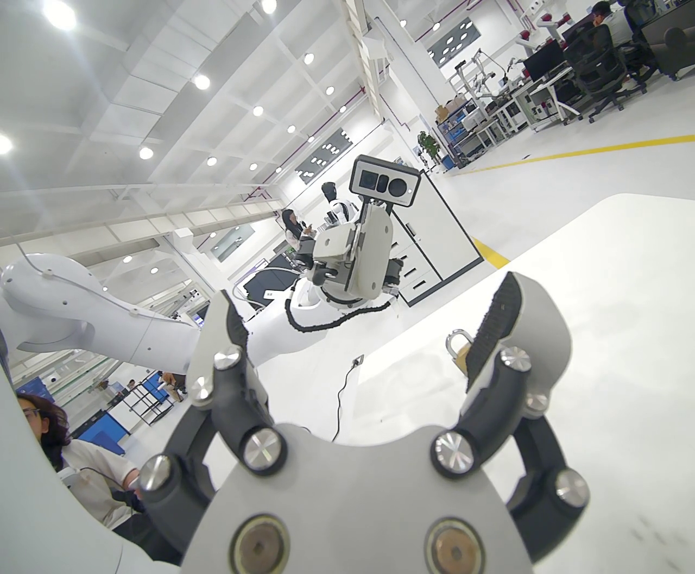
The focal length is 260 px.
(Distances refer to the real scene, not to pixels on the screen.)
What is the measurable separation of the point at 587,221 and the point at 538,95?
16.490 ft

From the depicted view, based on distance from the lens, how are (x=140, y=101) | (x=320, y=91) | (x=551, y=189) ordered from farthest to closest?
(x=320, y=91)
(x=140, y=101)
(x=551, y=189)

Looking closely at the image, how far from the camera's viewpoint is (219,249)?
18.922ft

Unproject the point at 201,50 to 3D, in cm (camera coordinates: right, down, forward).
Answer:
(-175.9, -257.1, 272.6)

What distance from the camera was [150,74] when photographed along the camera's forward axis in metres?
2.569

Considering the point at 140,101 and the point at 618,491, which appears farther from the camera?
the point at 140,101

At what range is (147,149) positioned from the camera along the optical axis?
11.184 feet

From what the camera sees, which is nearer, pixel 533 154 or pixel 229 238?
pixel 533 154

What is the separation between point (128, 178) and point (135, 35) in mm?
2115

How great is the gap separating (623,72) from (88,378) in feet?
28.855

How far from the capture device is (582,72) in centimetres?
272.1

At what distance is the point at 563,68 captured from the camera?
130.75 inches

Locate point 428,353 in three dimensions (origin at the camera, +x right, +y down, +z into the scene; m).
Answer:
(0.136, 0.142, 0.463)

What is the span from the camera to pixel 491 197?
335.8 cm

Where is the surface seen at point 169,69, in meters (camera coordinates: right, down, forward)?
(-2.087, -2.320, 2.664)

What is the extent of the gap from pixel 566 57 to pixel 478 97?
9.321ft

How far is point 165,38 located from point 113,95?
84.4 cm

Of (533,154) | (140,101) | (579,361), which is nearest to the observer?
(579,361)

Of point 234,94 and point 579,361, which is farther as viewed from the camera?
point 234,94

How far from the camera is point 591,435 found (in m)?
0.205

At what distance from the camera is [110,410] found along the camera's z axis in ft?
13.902

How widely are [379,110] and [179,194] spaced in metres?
4.500

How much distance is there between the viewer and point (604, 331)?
269 mm
